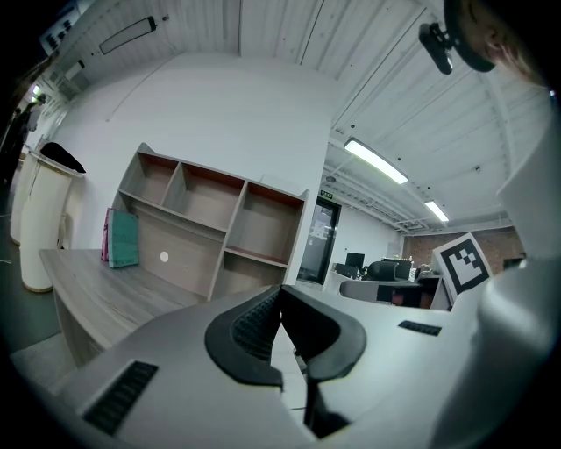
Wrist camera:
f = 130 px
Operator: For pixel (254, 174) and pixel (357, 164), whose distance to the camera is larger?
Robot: pixel (357, 164)
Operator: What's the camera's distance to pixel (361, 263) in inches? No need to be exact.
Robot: 101 in
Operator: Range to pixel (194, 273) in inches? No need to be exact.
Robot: 21 in
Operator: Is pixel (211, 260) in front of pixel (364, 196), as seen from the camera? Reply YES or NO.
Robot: YES
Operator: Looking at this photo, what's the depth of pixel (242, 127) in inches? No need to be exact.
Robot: 26 in
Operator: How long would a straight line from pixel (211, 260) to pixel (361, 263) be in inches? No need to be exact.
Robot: 119 in
